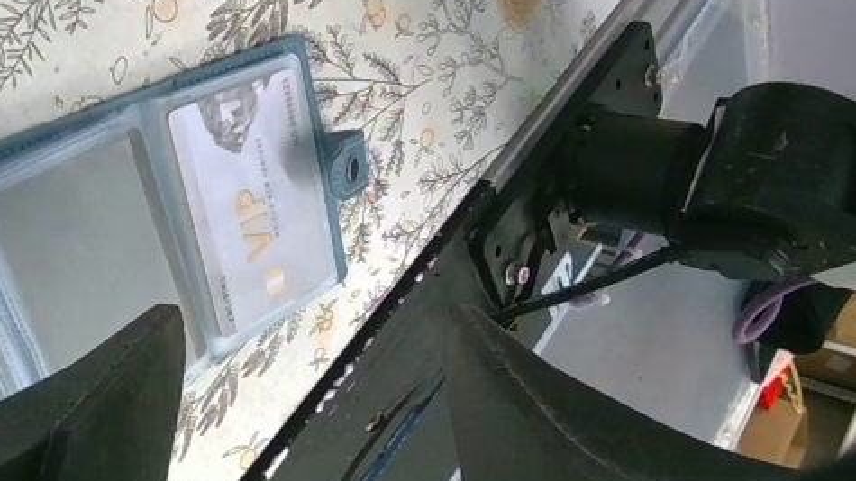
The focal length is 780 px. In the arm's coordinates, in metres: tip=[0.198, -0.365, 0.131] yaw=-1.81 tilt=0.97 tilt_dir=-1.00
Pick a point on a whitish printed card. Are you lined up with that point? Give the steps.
Whitish printed card: at (247, 152)
Spot straight below the gripper: (59, 219)
Gap right in the image ≈ 0.071 m
Gap up in the image ≈ 0.011 m
Image right, in the arm's axes = (cos(yaw), sin(yaw)) = (cos(-1.81), sin(-1.81)) = (-0.237, -0.972)
Image up, in the arm's axes = (-sin(yaw), cos(yaw)) = (0.972, -0.237)
Move = gap right × image right + gap up × image up = 0.071 × (-0.237, -0.972) + 0.011 × (0.972, -0.237) = (-0.006, -0.072) m
Target = tip + move = (0.198, -0.365) + (-0.006, -0.072) = (0.192, -0.437) m
Length of the move = √((-0.006)² + (-0.072)²) = 0.072 m
Lined up (within 0.02 m)? 0.072 ≥ 0.02, so no
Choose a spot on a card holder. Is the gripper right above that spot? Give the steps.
Card holder: at (163, 200)
Spot straight below the gripper: (59, 219)
Gap right in the image ≈ 0.036 m
Gap up in the image ≈ 0.000 m
Image right, in the arm's axes = (cos(yaw), sin(yaw)) = (cos(-1.81), sin(-1.81)) = (-0.237, -0.972)
Image up, in the arm's axes = (-sin(yaw), cos(yaw)) = (0.972, -0.237)
Move = gap right × image right + gap up × image up = 0.036 × (-0.237, -0.972) + 0.000 × (0.972, -0.237) = (-0.009, -0.035) m
Target = tip + move = (0.198, -0.365) + (-0.009, -0.035) = (0.189, -0.400) m
Length of the move = √((-0.009)² + (-0.035)²) = 0.036 m
Lined up (within 0.02 m)? 0.036 ≥ 0.02, so no
